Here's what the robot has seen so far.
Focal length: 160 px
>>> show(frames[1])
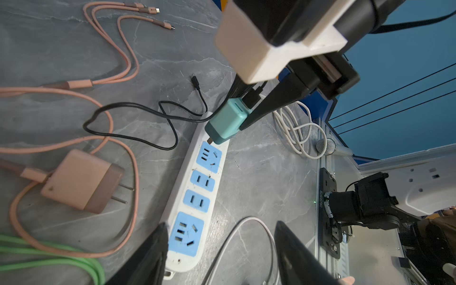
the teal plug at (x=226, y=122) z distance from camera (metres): 0.168
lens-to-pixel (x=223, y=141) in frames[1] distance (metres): 0.179
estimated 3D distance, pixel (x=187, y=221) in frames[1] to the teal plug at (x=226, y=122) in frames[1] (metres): 0.110
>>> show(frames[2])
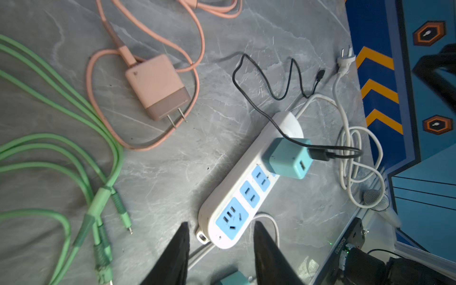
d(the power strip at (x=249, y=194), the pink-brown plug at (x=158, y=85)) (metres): 0.149
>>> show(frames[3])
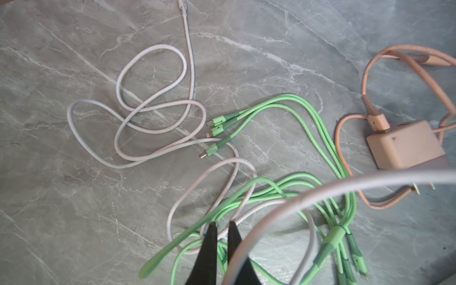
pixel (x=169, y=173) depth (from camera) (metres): 0.184
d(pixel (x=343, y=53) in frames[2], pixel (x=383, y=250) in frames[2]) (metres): 0.570
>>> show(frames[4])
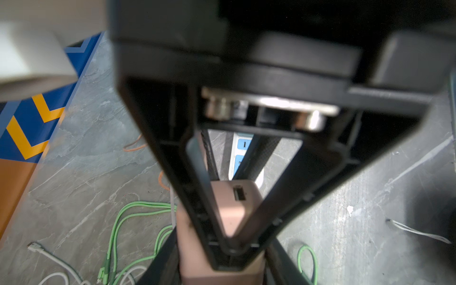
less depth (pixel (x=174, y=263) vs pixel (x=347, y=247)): pixel (x=174, y=263)
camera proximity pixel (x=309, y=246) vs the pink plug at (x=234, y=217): pink plug at (x=234, y=217)
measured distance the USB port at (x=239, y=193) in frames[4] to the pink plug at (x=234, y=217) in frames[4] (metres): 0.010
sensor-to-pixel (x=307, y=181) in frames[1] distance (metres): 0.400
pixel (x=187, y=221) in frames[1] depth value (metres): 0.176
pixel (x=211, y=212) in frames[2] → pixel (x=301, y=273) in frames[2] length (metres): 0.250
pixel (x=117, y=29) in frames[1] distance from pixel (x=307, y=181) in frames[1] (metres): 0.476
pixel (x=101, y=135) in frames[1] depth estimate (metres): 0.179
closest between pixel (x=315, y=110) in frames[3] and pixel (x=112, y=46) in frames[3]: pixel (x=315, y=110) in frames[3]
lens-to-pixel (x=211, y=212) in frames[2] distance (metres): 0.172
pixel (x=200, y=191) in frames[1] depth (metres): 0.197
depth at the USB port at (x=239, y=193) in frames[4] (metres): 0.077
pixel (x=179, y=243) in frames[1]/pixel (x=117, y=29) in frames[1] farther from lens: pixel (x=117, y=29) in frames[1]
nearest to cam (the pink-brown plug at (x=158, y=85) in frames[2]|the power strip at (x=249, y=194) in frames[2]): pink-brown plug
